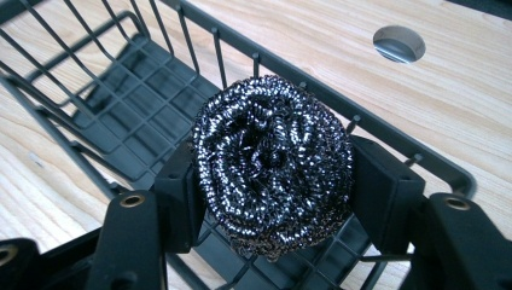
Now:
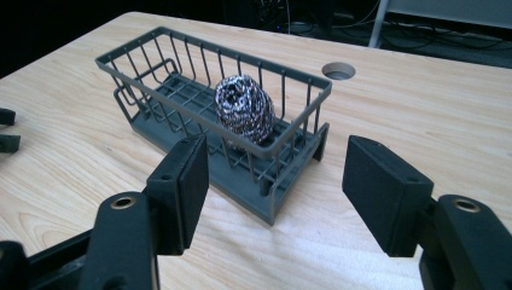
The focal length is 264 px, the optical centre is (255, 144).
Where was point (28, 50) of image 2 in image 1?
out of view
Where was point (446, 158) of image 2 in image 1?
out of view
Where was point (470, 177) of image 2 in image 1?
out of view
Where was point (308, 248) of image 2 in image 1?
out of view
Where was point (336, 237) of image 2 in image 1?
out of view
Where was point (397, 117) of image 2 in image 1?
[488, 147]
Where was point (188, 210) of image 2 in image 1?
on the gripper
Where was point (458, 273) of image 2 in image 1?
on the gripper
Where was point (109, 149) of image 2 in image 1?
[39, 164]
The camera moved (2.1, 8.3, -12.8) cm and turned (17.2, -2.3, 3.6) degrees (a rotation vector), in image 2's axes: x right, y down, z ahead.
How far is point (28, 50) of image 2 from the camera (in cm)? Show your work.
Same point in image 1: out of view, so can't triangulate
Depth ≈ 68.5 cm
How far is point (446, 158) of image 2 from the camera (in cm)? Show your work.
Same point in image 1: out of view, so can't triangulate
Depth ≈ 27.3 cm
